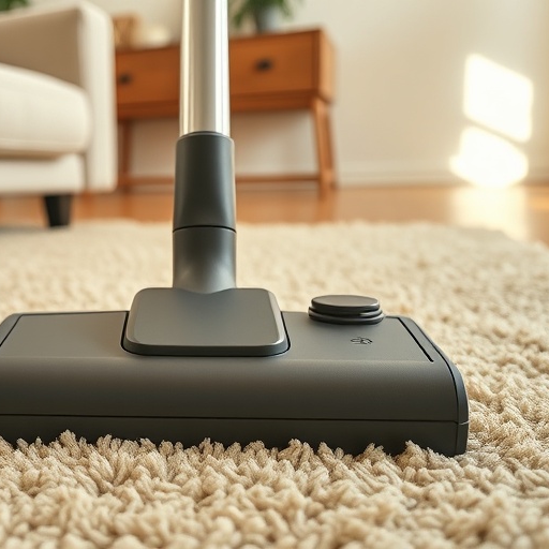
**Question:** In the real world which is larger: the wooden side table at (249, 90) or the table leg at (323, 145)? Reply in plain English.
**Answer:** bigger is the wooden side table

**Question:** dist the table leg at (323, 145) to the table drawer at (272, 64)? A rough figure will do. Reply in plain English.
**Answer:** The distance is about 0.4 metres.

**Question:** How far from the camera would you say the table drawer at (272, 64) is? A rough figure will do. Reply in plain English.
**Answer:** 3.8 metres.

